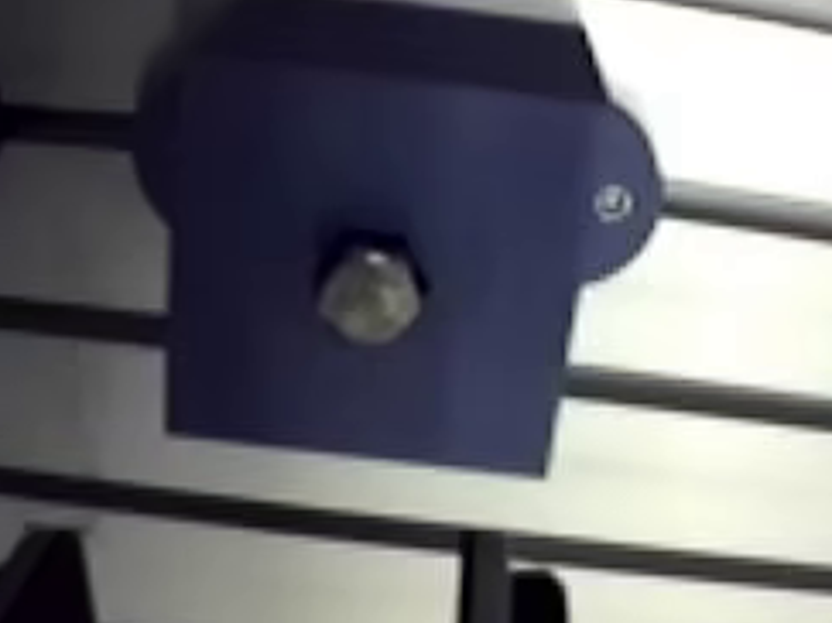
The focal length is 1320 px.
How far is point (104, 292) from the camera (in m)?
0.307
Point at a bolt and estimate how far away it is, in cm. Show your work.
Pixel: (368, 299)
Opposite edges: (320, 296), (422, 296)
Size in the image = 422 - 320 = 102 px
Physical size ≈ 1.8 cm
Distance from the camera = focal length × physical size / size in the image = 1320 × 1.8 / 102 = 23.3 cm
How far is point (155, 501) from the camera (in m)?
0.342
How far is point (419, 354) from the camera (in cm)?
23.8
